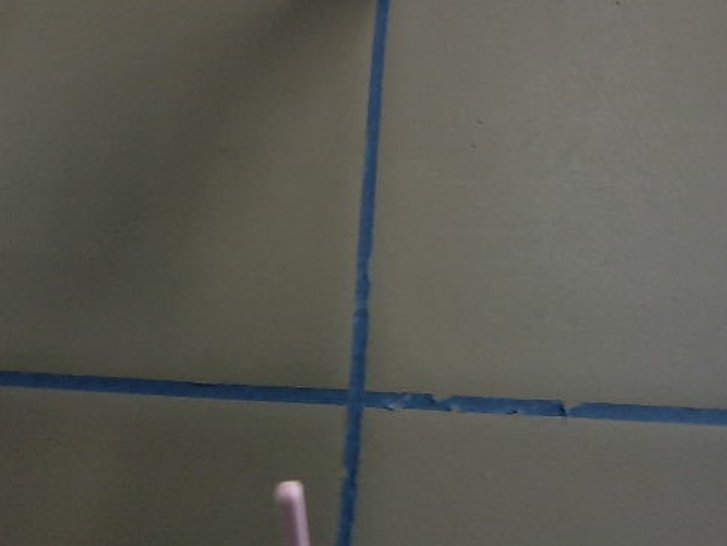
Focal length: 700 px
Input: How far off is pixel [525, 454] from whoever took this picture? A rough figure will do.
Output: Close to 17 inches.
Input: Pixel [297, 469] and pixel [270, 332]: distance? A rough figure will do.
Output: Approximately 3 inches.
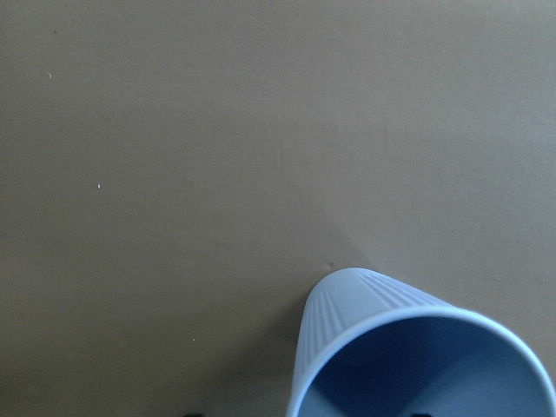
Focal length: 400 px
Input: How far off is pixel [115, 324] from whoever took this picture? A rough figure will do.
Output: Close to 9 inches.
Input: Pixel [294, 242] and pixel [342, 301]: distance? A rough figure will do.
Output: Approximately 2 inches.
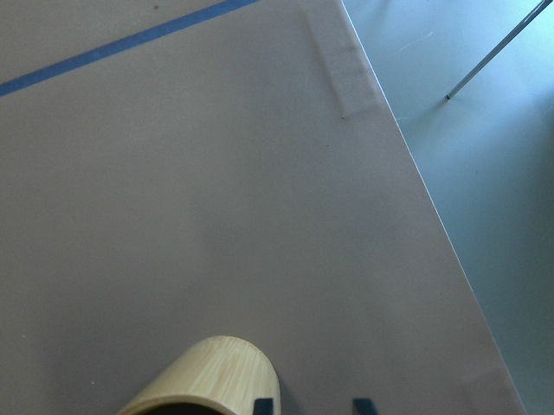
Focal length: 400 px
Input: How far off is pixel [318, 276] from whoever took this picture? A rough figure will do.
Output: Close to 12 inches.
Input: Pixel [208, 192] and pixel [25, 303]: distance? A rough figure will do.
Output: Approximately 6 inches.
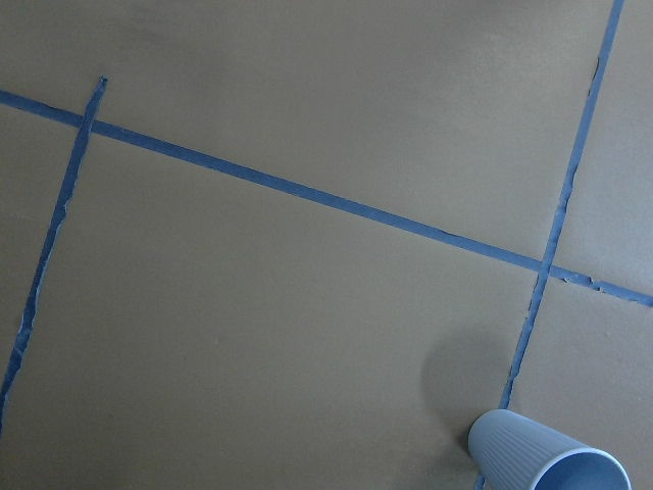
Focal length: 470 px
Input: How far off is pixel [192, 366] from whoever took this picture? A rough figure will do.
Output: Close to 15 inches.
Input: Pixel [192, 366] and pixel [213, 259]: distance? A rough figure will do.
Output: Approximately 3 inches.
